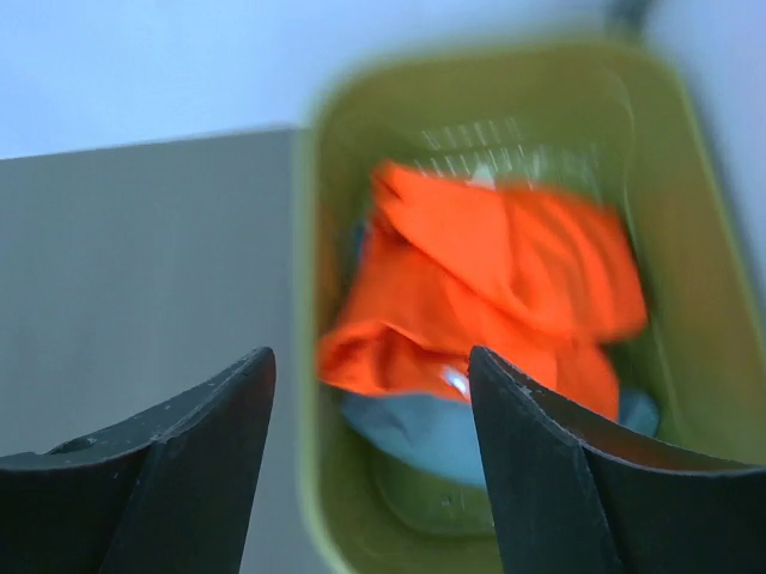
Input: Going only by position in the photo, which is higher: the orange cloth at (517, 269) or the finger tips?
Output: the orange cloth at (517, 269)
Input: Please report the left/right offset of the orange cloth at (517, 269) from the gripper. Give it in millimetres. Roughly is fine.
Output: 109 millimeters right
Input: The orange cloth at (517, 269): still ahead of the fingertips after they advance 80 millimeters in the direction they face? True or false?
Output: true
